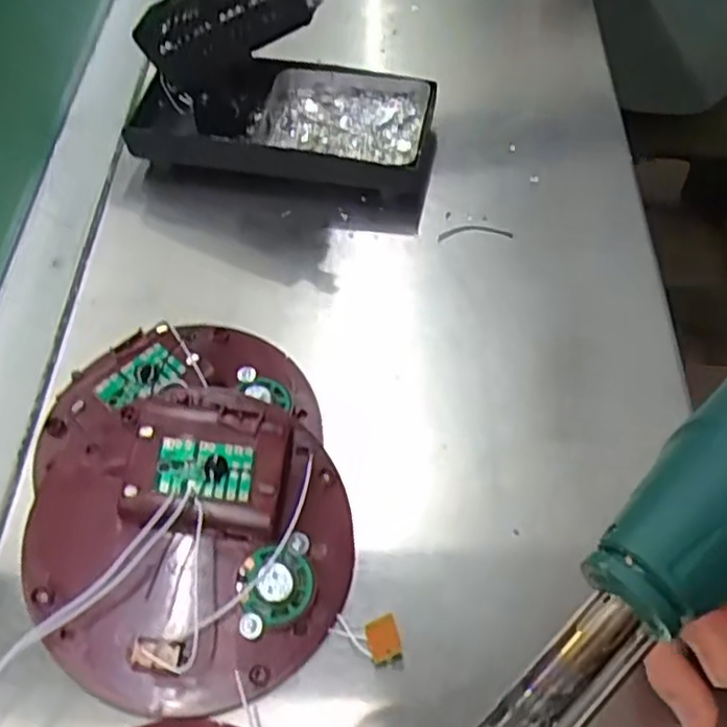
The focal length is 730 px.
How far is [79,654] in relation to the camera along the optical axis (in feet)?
0.860

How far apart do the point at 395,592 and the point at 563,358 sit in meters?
0.147

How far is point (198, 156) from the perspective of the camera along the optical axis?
1.330 ft

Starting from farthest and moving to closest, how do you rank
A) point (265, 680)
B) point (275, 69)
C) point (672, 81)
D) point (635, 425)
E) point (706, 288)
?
point (706, 288) → point (672, 81) → point (275, 69) → point (635, 425) → point (265, 680)

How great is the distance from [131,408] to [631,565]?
0.681 ft

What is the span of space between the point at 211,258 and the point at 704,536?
1.269ft

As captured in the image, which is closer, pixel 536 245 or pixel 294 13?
pixel 294 13

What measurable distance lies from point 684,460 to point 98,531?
0.211 metres

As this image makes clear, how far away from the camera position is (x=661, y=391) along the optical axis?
0.321 metres

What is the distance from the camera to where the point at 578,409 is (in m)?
0.330

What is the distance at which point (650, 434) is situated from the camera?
31.5cm

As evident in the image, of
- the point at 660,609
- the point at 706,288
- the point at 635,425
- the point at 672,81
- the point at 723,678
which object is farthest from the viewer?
the point at 706,288

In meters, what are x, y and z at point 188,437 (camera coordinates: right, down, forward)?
(-0.068, 0.029, 0.284)

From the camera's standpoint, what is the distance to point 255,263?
493mm

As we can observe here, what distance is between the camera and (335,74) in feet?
1.416

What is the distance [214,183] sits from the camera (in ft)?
1.387

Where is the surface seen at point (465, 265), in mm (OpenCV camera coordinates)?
(54, -51, 382)

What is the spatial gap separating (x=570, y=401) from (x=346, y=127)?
7.94 inches

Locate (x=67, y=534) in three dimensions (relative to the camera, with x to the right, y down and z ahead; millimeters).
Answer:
(-113, 65, 278)

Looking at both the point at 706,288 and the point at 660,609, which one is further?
the point at 706,288

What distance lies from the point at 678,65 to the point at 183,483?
2.412 feet

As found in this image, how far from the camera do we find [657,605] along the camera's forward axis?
0.172 m

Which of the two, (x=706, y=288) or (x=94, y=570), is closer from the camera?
(x=94, y=570)
